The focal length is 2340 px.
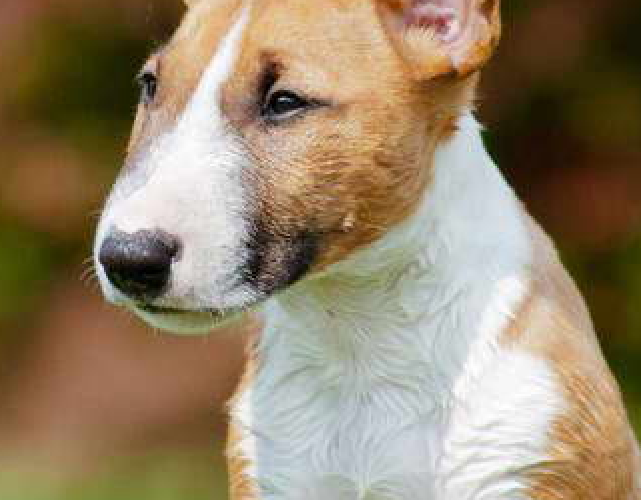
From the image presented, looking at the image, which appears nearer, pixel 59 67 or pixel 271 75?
pixel 271 75

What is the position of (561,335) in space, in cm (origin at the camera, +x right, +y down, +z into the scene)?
(38, 14, 372)

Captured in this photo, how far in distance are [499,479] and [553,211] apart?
7.48 meters

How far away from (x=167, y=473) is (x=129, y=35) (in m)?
2.95

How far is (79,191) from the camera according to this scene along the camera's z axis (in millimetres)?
11005

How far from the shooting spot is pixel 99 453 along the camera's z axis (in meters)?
12.1

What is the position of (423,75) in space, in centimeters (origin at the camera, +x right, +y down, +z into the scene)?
(16, -28, 372)

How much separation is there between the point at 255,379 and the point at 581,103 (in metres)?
7.30

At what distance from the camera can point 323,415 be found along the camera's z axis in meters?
3.74

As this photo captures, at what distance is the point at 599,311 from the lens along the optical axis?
11.2 m

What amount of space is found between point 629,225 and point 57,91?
287 cm

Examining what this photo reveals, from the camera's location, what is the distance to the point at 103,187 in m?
11.2

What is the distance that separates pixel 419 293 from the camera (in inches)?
147

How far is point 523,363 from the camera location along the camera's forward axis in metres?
3.66

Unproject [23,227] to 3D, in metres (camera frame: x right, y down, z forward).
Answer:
(-1.43, -0.11, 11.24)

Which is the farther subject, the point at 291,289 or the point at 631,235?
the point at 631,235

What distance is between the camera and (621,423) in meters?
3.76

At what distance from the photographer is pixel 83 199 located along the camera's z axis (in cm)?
1098

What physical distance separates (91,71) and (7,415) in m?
1.84

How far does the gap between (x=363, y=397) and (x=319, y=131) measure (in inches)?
17.3
